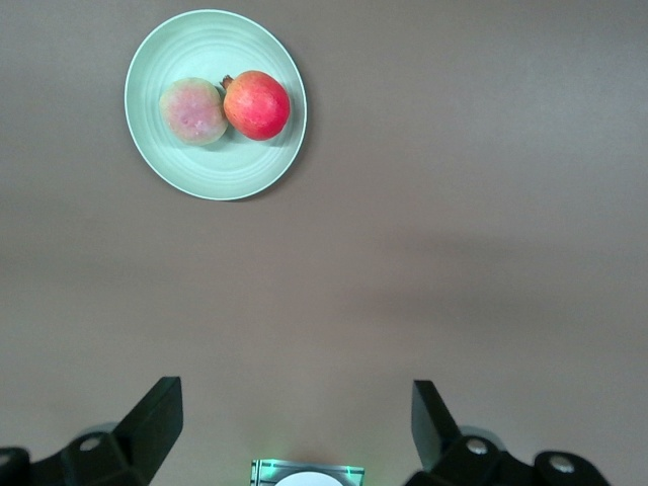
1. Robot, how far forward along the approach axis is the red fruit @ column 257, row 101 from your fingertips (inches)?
12 inches
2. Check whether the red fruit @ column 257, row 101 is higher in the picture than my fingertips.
yes
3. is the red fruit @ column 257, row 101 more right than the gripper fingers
no
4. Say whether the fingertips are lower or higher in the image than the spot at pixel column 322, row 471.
higher
